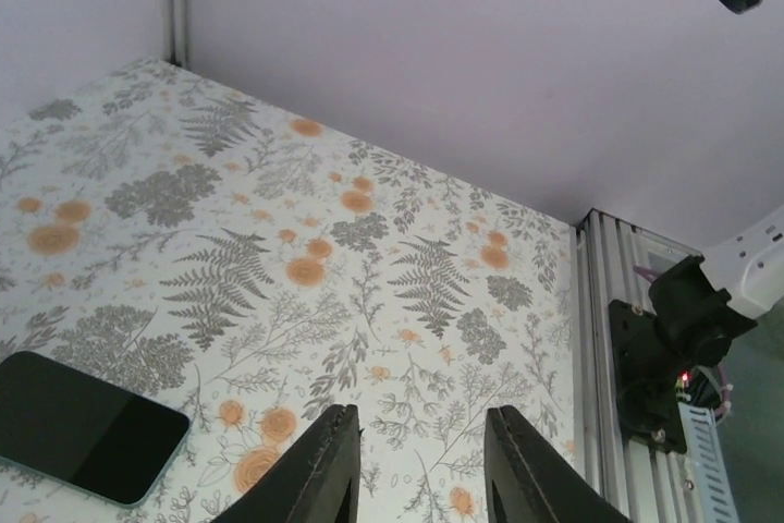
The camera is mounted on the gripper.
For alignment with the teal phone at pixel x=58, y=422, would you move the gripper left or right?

Left

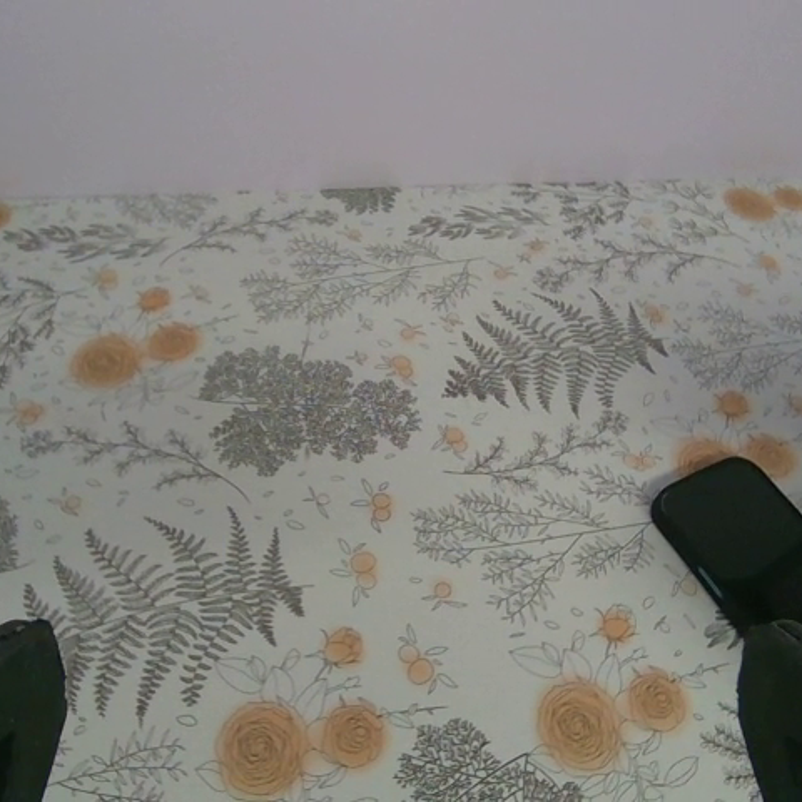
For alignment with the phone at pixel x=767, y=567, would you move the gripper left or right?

Right

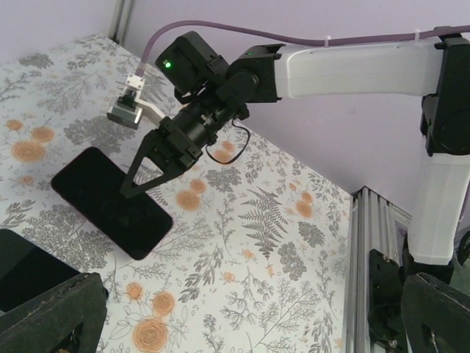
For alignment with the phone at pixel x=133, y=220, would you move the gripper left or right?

Left

